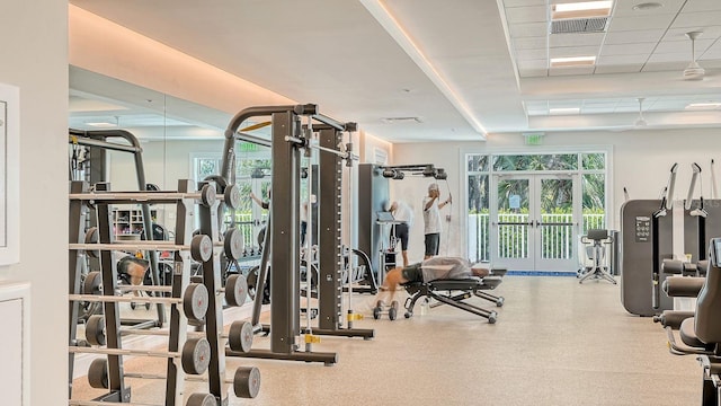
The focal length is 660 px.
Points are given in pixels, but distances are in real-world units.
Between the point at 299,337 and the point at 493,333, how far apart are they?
2100 mm

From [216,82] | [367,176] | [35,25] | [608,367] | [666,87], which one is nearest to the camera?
[35,25]

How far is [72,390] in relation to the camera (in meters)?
4.10

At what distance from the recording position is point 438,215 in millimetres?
10109

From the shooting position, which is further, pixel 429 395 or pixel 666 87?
pixel 666 87

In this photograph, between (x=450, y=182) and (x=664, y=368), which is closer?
(x=664, y=368)

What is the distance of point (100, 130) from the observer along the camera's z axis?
4848 millimetres

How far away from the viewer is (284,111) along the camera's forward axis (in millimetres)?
4777

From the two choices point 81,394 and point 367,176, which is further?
point 367,176

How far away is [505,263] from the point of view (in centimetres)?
1277

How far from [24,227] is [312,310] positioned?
5665 millimetres

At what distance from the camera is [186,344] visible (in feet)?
9.76

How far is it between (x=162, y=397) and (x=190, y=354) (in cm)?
130

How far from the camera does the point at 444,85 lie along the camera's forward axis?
7.37 meters

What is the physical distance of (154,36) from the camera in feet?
16.6

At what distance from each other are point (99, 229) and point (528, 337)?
12.9 feet

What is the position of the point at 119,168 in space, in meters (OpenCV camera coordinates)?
(-1.87, -0.27, 5.14)

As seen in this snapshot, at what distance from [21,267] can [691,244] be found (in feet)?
23.2

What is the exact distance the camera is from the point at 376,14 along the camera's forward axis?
14.9 feet

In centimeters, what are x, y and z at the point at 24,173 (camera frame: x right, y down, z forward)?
(-57, -5, 112)

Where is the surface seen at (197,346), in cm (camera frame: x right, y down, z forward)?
(-73, 65, 297)

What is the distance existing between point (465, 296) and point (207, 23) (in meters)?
4.10

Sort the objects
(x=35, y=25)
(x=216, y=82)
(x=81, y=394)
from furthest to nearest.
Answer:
1. (x=216, y=82)
2. (x=81, y=394)
3. (x=35, y=25)
